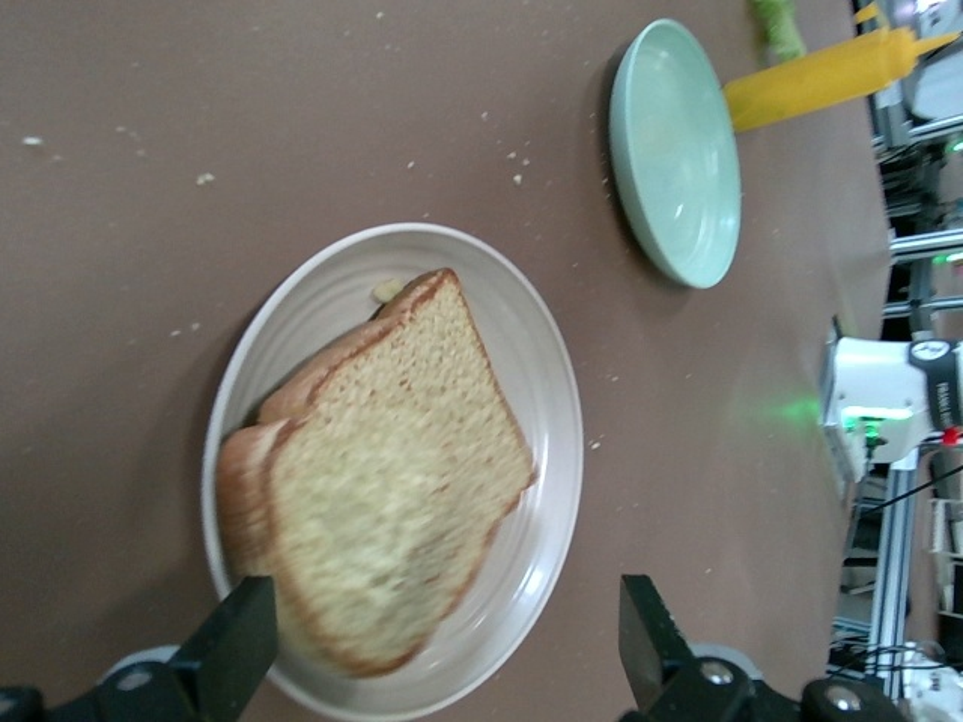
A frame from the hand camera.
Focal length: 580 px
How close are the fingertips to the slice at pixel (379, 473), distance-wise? approx 6.8 centimeters
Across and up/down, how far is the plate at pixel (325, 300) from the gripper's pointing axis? Move 5.0 centimeters left and 8.2 centimeters up.
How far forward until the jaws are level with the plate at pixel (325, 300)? 6.1 centimeters from the fingertips.
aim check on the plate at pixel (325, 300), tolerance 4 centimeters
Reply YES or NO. NO
